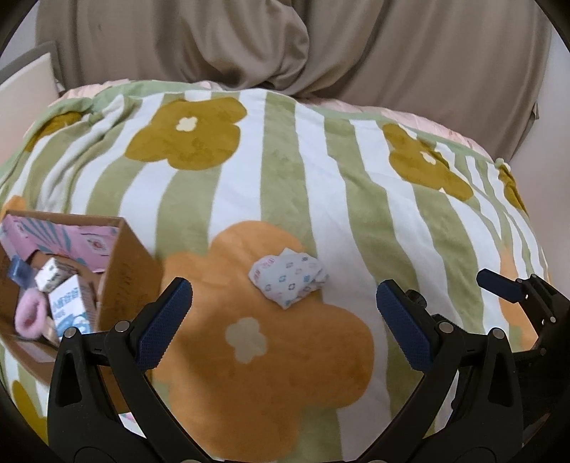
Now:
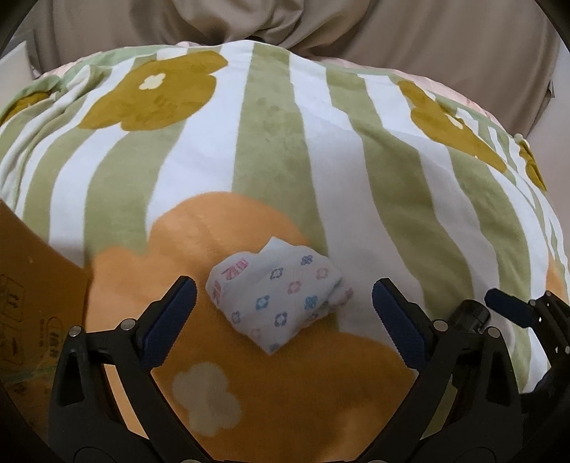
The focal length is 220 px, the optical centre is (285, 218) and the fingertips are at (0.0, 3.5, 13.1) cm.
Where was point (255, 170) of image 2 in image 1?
[273, 206]
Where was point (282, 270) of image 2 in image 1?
[292, 263]
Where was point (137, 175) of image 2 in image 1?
[196, 205]
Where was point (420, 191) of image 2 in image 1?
[385, 219]
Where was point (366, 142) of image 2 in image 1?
[348, 185]
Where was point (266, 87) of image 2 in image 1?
[278, 138]
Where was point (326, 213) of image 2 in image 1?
[317, 234]
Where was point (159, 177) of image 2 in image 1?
[213, 208]
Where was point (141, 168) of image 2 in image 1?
[198, 201]
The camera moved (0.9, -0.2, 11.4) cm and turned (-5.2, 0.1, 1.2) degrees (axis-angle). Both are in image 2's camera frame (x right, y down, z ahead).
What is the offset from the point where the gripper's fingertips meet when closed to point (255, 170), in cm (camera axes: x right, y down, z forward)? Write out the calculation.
In image 1: (273, 206)
Lens distortion: too large to triangulate
Estimated depth ≈ 18.7 cm
Right of the camera ≈ -2.7 cm
Down from the camera ≈ -4.2 cm
Offset = (right, down, depth) − fingertips = (-2.7, -4.2, 18.7) − (0.0, 3.5, 13.1) = (-2.7, -7.7, 5.6) cm
If I closed now, would that point be between the fingertips? no
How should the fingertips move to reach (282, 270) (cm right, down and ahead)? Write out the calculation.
In image 1: (292, 263)
Lens distortion: small
Corrected for the turn = (292, 263) rotated by (5.2, -0.1, -1.2) degrees = (292, 242)
Shift in y = 242 − 270 = -28 px
Pixels from centre = 242 − 218 = 24 px
Depth = (focal length × move down − pixels from centre × move ahead) / shift = (220 × (-0.2) − 24 × 11.4) / (-28) = (-44 − 273.6) / (-28) = -317.6 / (-28) = 11.3 cm
Right of the camera = (x − centre x) × depth / focal length = (282 − 285) × 11.3 / 220 = -0.2 cm
Down from the camera = (y − centre y) × depth / focal length = (270 − 218) × 11.3 / 220 = 2.7 cm
Offset = (right, down, depth) − fingertips = (-0.2, 2.7, 11.3) − (0.0, 3.5, 13.1) = (-0.2, -0.8, -1.8) cm
If I closed now, would that point be between the fingertips? maybe
